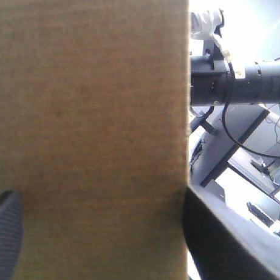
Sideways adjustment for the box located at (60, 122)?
About 1.6 cm left.
